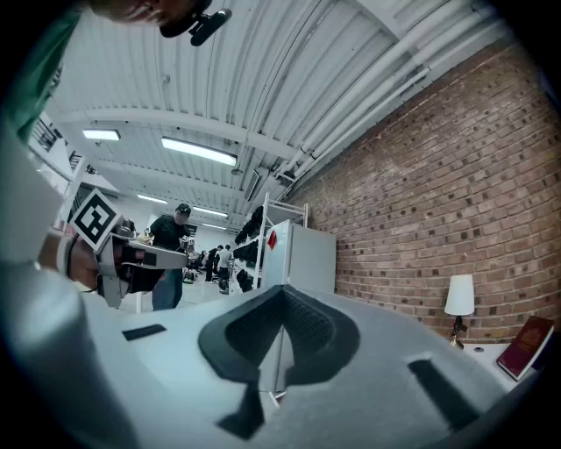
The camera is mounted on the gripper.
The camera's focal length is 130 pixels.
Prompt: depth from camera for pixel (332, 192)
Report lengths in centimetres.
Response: Around 152.8 cm.

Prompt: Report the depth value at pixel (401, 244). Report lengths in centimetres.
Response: It's 72.0 cm away.

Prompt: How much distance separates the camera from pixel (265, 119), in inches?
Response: Close to 62.5 in.

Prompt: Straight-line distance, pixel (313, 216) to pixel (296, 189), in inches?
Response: I get 35.5 in.

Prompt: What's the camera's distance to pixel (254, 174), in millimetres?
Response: 2394 mm.

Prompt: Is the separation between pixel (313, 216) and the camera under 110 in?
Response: Yes.

